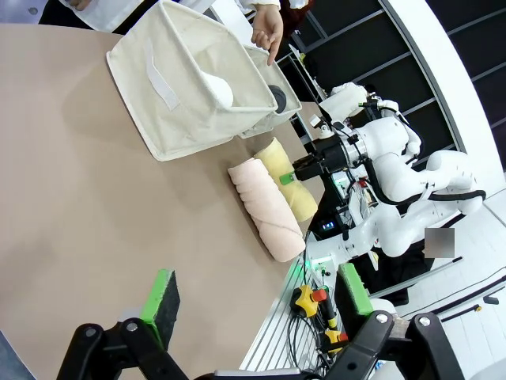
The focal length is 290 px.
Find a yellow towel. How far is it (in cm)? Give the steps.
Pixel: (274, 158)
Edge pixels: (265, 147), (311, 216)
Size in pixels = √((311 − 265)² + (216 − 147)²) = 83 px
True size ≈ 20.9 cm
Depth = focal length × true size / size in pixels = 290 × 20.9 / 83 = 73.0 cm
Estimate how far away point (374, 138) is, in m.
0.649
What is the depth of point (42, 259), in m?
0.214
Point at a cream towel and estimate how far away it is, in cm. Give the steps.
Pixel: (266, 205)
Edge pixels: (244, 162), (293, 257)
Size in pixels = √((293 − 244)² + (257 − 162)²) = 107 px
True size ≈ 20.8 cm
Depth = focal length × true size / size in pixels = 290 × 20.8 / 107 = 56.4 cm
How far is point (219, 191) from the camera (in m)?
0.519
